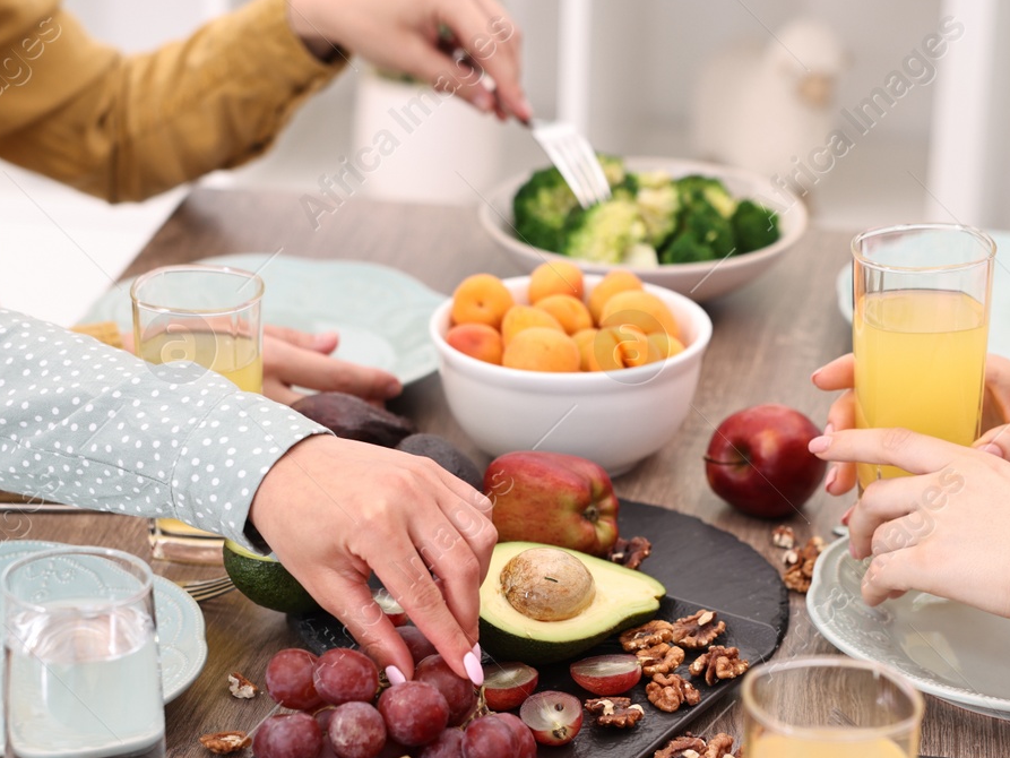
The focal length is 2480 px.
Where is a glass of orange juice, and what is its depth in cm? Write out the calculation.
Position in the image: (203, 341)
Edge pixels: (188, 561), (203, 264)
Span in the image = √((203 - 188)² + (561 - 264)²) = 297 px
Actual span ≈ 16.6 cm
Depth = focal length · actual span / span in the image = 2480 · 16.6 / 297 = 138.6 cm
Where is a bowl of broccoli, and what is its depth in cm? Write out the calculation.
Position in the image: (650, 224)
Edge pixels: (481, 217), (806, 227)
Span in the image = √((806 - 481)² + (227 - 217)²) = 325 px
Actual span ≈ 21.8 cm
Depth = focal length · actual span / span in the image = 2480 · 21.8 / 325 = 166.4 cm
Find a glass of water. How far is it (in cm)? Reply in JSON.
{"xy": [80, 704], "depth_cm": 107.1}
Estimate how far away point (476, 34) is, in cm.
173.6
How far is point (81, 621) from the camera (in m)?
1.06
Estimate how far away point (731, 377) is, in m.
1.58
